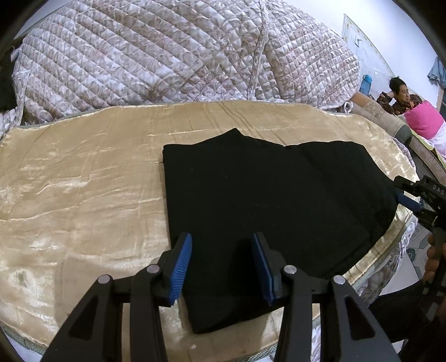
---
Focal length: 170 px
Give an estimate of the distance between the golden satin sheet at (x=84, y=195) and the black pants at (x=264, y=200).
It comes to 19.6 centimetres.

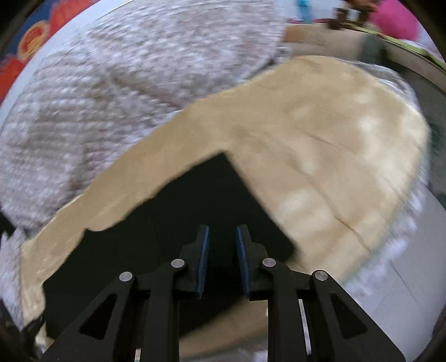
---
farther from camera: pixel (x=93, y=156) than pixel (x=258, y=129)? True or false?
true

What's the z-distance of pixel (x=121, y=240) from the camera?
Somewhere near 21.7 centimetres.

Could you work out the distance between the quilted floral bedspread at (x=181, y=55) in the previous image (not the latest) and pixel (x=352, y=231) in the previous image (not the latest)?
About 49.5 centimetres, straight-line.

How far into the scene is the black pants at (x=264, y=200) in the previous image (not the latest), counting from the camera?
It's 16.3 centimetres away.

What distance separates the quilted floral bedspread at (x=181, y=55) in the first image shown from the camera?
32.8 centimetres, roughly.

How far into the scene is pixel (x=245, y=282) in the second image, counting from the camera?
I'd say 7.0 centimetres.

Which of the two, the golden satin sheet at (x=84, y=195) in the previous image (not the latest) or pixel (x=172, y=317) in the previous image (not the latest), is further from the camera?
The more distant is the golden satin sheet at (x=84, y=195) in the previous image (not the latest).

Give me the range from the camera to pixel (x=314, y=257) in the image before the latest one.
12.5 centimetres, roughly.

